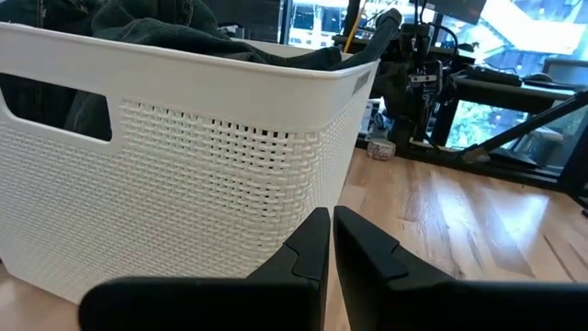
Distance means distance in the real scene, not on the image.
Any idea how far point (265, 28) is from point (406, 204)? Reply in plain English.
The distance is about 312 cm.
I wonder if point (406, 204) is further away from the camera than point (265, 28). Yes or no?
No
Estimate the camera's range to point (253, 36). Reply in plain English.
Estimated at 323 cm.
Estimate how far from the lens point (321, 14) is. Reply in plain English.
Somewhere near 303 cm.
Depth ordering question: point (208, 104) in front of point (333, 291) relative to the camera? Yes or no?
Yes
what is distance of point (284, 14) to the camera
Reply in plain English.
Close to 310 cm.
Distance between point (284, 14) and point (253, 36) please
Reply in plain English.
Roughly 41 cm.
